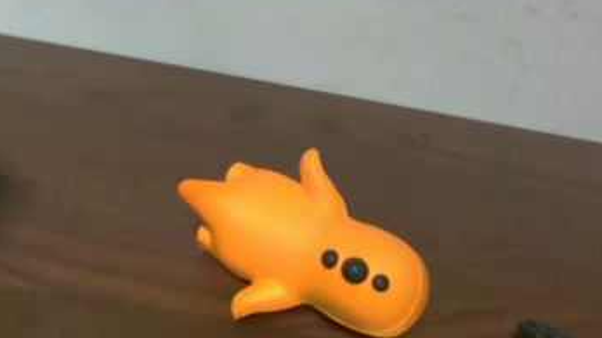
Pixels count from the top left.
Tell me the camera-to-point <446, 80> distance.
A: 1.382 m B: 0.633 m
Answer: B
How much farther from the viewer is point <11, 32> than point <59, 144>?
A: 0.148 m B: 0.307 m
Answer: A
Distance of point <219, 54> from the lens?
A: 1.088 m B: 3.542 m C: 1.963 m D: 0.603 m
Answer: D
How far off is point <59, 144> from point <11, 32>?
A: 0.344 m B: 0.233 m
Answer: B
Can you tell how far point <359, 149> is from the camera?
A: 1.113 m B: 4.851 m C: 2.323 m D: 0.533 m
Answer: D
